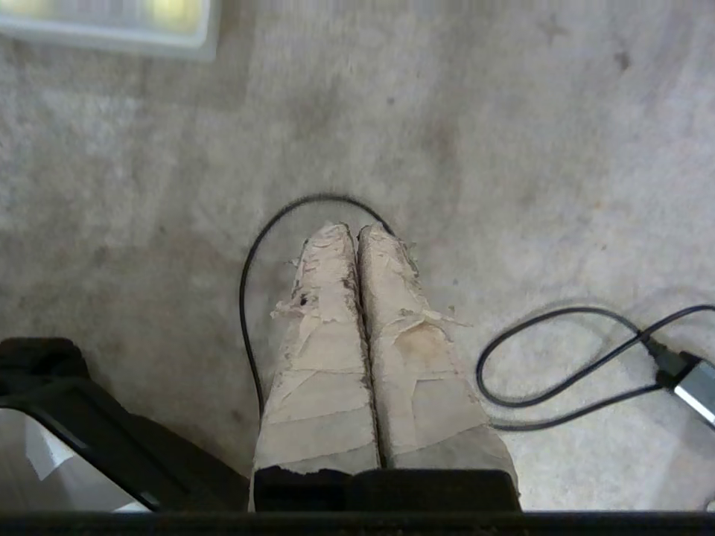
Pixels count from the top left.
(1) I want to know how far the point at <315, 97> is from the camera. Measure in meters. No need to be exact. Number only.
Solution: 0.54
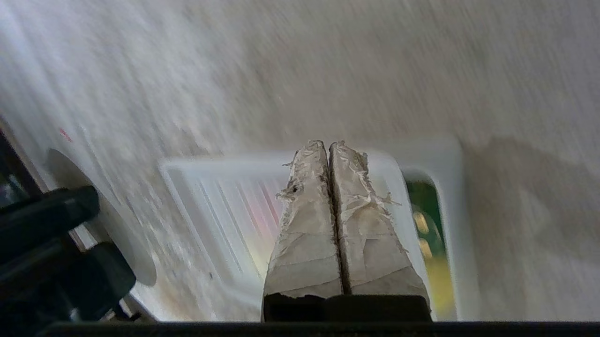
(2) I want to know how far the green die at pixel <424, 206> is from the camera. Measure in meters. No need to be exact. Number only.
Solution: 0.25
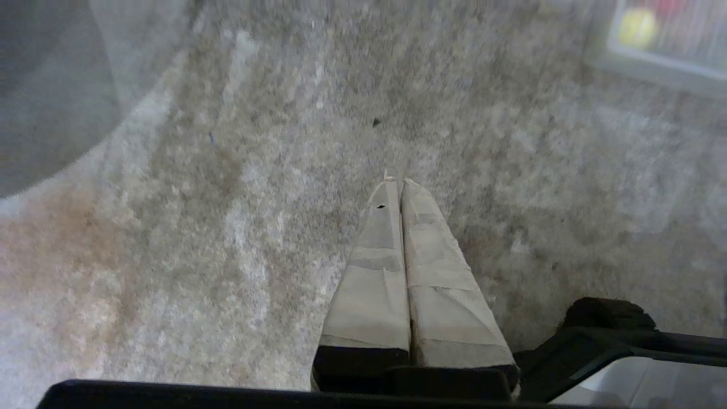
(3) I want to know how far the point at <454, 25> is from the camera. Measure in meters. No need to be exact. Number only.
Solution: 0.55
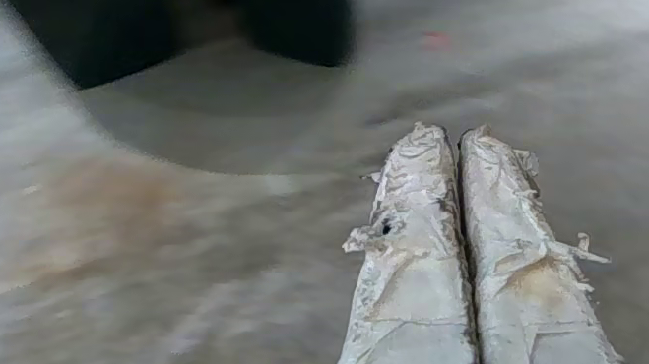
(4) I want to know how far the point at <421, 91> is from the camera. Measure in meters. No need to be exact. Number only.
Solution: 1.15
